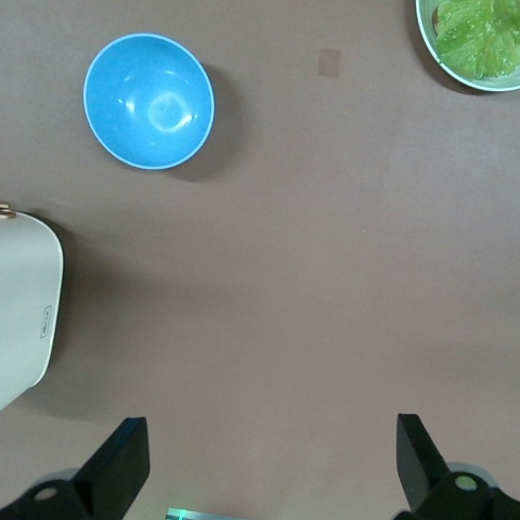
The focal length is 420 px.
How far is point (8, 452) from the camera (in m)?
0.580
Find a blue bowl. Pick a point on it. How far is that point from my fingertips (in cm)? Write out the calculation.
Where the fingertips would meet: pixel (274, 423), depth ≈ 16.4 cm
Blue bowl: pixel (147, 89), depth ≈ 47.3 cm
Forward = object depth - fingertip depth = 47.3 - 16.4 = 30.9 cm
Right of the fingertips ≈ -16.4 cm
Down from the fingertips ≈ -26.1 cm
Distance = √(forward² + right² + down²) = √(30.9² + (-16.4)² + (-26.1)²) = 43.6 cm
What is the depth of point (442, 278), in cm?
54.5
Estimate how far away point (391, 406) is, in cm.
58.4
